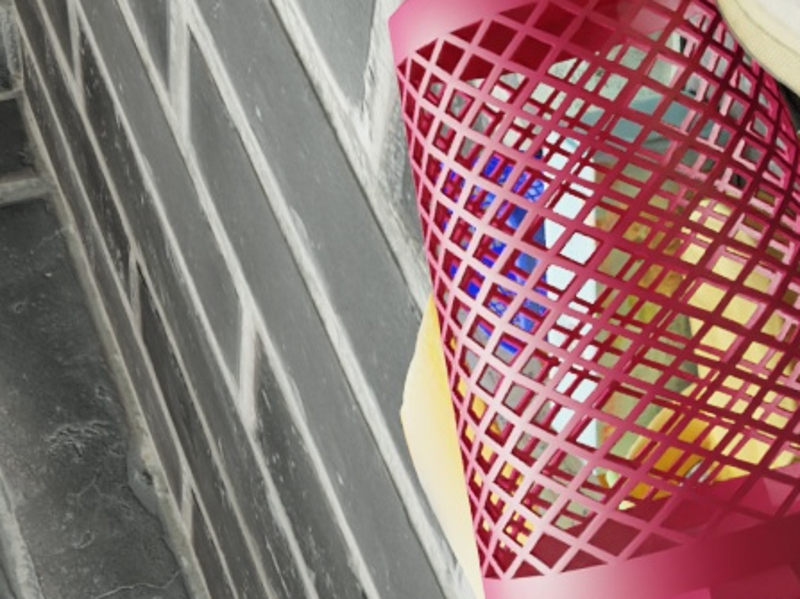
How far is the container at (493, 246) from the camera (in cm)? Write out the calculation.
Endpoints: (508, 158), (504, 360)
Real size ≈ 11.1 cm
Apparent size = √((508 − 504)² + (360 − 158)²) = 202 px
Focal length ≈ 1640 px
Distance = focal length × real size ÷ apparent size = 1640 × 11.1 ÷ 202 = 90.1 cm
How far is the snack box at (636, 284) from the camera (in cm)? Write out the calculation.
Endpoints: (653, 86), (653, 473)
Real size ≈ 18.1 cm
Apparent size = 473 − 86 = 387 px
Distance = focal length × real size ÷ apparent size = 1640 × 18.1 ÷ 387 = 76.7 cm
